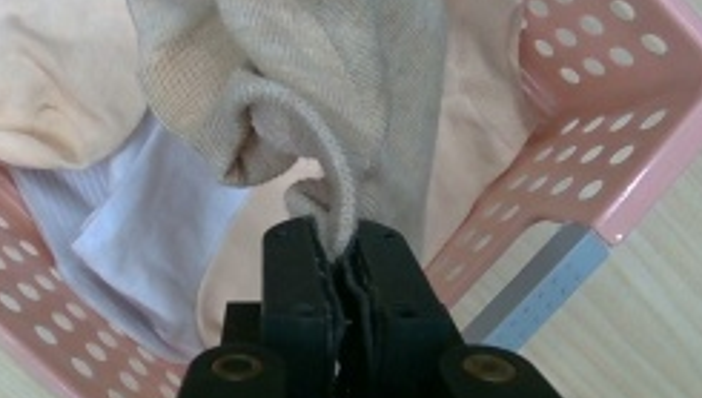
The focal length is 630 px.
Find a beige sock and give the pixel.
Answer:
(299, 32)

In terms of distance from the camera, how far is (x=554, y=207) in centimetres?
22.0

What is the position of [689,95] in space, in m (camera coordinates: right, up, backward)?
(0.103, 0.031, -0.207)

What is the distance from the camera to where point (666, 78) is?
0.217m

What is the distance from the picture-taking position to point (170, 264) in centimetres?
23.2

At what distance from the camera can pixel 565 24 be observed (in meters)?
0.237

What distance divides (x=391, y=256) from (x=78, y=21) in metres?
0.182

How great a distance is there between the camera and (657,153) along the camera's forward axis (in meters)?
0.200

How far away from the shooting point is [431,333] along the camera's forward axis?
80mm

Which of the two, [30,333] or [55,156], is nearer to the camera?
[30,333]

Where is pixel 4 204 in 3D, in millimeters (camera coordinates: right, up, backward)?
(-139, -2, -234)

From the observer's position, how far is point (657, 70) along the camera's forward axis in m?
0.219

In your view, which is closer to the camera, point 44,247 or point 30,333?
point 30,333

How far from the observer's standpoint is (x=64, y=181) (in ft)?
0.778

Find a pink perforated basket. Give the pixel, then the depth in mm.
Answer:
(657,27), 207 mm

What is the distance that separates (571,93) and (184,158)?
0.156 m

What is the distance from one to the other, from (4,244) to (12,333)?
0.174ft

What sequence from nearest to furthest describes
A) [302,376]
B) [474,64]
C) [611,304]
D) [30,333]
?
[302,376]
[30,333]
[474,64]
[611,304]

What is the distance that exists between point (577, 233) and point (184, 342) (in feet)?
0.477
